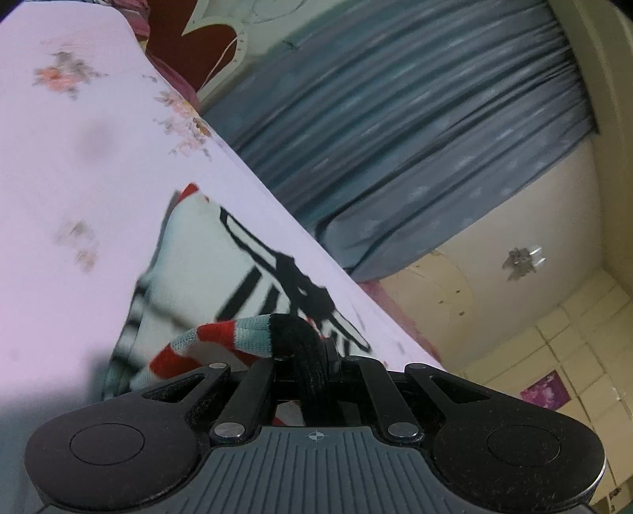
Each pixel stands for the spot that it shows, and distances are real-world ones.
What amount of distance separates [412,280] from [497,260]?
796 mm

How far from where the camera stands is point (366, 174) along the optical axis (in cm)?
160.8

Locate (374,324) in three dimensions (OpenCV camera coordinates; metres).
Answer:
(0.137, 0.130, 0.694)

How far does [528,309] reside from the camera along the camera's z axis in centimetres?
247.1

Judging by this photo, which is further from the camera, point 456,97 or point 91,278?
point 456,97

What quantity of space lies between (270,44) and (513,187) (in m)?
1.792

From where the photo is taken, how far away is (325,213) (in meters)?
1.727

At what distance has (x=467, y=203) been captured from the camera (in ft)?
5.719

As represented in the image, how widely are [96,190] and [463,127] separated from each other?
6.065ft

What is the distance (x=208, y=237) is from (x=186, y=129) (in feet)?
0.767

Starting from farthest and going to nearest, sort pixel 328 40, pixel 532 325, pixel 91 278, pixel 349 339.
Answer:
pixel 532 325 > pixel 328 40 > pixel 349 339 > pixel 91 278

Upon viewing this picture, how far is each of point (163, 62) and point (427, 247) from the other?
1994mm

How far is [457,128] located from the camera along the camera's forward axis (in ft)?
4.850

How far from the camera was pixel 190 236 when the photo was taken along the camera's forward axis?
0.296m

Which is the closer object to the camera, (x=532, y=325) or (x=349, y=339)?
(x=349, y=339)

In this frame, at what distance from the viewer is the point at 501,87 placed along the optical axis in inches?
51.68

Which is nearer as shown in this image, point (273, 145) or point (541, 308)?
point (273, 145)

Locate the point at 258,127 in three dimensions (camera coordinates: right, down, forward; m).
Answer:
(-0.314, -0.765, 1.420)

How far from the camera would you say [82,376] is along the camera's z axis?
0.426ft

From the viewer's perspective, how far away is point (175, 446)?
0.052 meters

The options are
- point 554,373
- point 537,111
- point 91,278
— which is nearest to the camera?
point 91,278

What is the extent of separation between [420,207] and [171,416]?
1.884 m

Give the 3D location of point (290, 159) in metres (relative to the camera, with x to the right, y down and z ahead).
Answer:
(-0.152, -0.616, 1.542)
